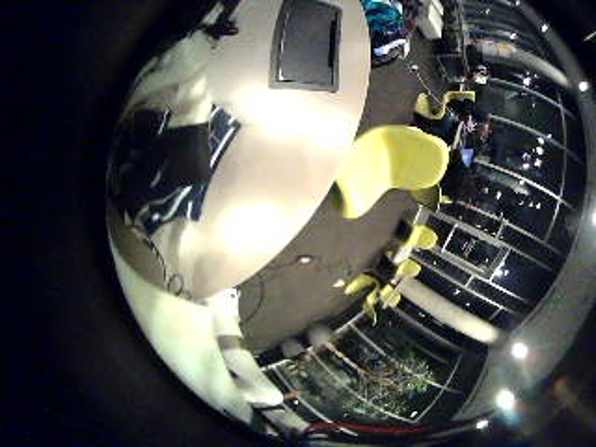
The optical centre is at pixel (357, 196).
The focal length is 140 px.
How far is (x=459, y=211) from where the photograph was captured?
516.4cm

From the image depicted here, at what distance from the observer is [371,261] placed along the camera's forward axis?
100.92 inches

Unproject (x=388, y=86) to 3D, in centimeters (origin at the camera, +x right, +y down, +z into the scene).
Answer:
(33.7, -121.9, 127.4)

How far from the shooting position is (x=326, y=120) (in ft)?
0.834

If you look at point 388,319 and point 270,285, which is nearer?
point 270,285

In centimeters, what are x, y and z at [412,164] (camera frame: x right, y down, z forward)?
(36.2, -21.2, 87.7)

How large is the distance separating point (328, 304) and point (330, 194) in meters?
2.127

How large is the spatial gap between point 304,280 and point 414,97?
2.845 m

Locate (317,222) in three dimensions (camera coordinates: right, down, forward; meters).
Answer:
(-0.391, 0.250, 1.317)

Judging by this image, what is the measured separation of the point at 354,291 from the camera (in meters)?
2.532

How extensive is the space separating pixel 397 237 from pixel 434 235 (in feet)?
2.509

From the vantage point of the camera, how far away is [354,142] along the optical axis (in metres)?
0.710

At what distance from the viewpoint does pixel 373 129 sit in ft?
2.504

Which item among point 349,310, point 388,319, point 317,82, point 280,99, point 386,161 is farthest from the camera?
point 388,319

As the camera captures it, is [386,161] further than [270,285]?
No

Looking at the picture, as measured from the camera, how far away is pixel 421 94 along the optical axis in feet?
5.629

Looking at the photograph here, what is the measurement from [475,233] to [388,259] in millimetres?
2112

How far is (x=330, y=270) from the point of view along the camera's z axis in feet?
5.757

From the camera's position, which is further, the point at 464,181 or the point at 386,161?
the point at 464,181

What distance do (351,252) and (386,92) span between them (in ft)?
6.845

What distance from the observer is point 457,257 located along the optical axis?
9.242 feet

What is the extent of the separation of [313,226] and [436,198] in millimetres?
1164

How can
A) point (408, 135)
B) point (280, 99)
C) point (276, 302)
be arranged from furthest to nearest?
1. point (276, 302)
2. point (408, 135)
3. point (280, 99)
